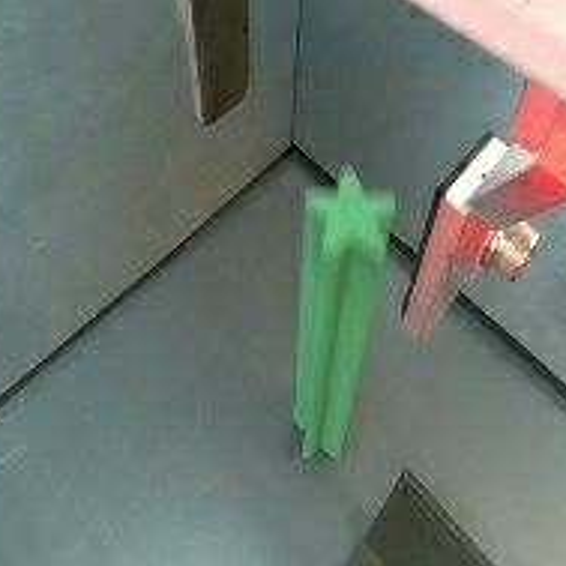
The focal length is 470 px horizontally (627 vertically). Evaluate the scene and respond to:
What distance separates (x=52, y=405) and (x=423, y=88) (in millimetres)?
313

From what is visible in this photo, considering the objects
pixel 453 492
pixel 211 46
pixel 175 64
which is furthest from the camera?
pixel 175 64

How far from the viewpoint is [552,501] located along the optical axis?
11.01 inches

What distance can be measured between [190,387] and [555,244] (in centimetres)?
25.3

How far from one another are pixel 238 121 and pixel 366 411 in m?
0.201

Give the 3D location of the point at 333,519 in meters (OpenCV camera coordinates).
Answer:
(0.030, 0.104, 0.275)

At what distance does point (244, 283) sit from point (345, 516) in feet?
0.476

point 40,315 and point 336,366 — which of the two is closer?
point 336,366

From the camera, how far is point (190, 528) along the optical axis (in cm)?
27.2

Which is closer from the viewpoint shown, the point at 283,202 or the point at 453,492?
the point at 453,492

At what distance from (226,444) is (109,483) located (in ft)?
0.238

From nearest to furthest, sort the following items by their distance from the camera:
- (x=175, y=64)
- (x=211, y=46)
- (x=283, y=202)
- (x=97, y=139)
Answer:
(x=211, y=46) < (x=97, y=139) < (x=175, y=64) < (x=283, y=202)

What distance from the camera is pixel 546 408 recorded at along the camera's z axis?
1.009ft

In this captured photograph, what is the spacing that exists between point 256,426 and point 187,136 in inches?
6.84

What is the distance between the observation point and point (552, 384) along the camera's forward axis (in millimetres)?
316

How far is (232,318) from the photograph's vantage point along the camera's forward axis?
338mm

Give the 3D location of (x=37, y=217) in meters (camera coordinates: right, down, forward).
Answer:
(-0.162, -0.033, 0.307)

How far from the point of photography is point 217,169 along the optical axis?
1.228 feet

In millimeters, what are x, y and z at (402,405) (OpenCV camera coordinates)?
(79, 61, 308)

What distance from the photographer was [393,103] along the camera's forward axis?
36.5cm

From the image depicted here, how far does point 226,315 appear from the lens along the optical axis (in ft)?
1.115

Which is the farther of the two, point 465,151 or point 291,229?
point 291,229

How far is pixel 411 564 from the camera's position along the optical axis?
24.8 centimetres
